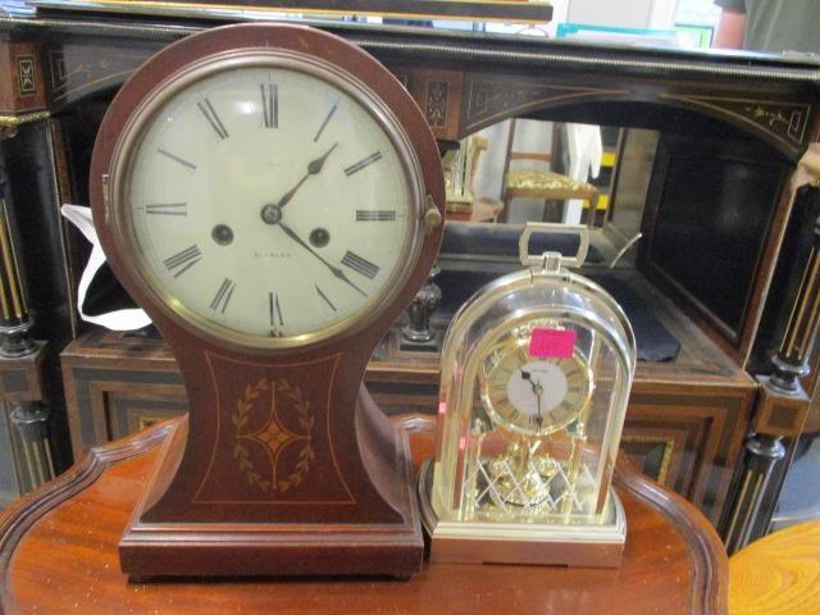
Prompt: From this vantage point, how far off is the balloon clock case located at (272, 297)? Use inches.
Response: about 28.0 in

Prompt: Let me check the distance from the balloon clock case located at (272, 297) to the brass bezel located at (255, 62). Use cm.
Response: about 17.1 cm

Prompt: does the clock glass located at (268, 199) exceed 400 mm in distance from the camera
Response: yes

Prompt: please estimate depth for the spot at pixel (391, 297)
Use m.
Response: about 0.714 m

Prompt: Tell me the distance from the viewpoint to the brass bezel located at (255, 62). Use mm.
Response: about 645 mm

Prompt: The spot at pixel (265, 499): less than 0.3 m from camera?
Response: no

